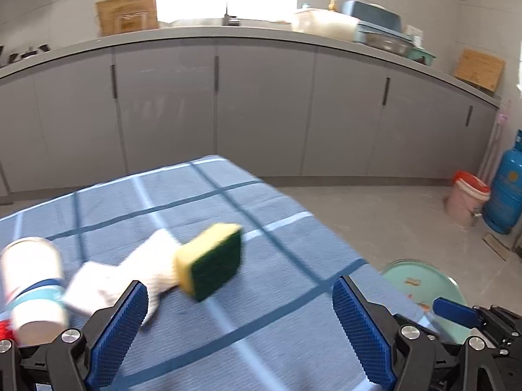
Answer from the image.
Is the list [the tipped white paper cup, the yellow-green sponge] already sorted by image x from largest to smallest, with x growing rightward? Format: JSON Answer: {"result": "no"}
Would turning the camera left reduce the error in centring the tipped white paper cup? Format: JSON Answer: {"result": "yes"}
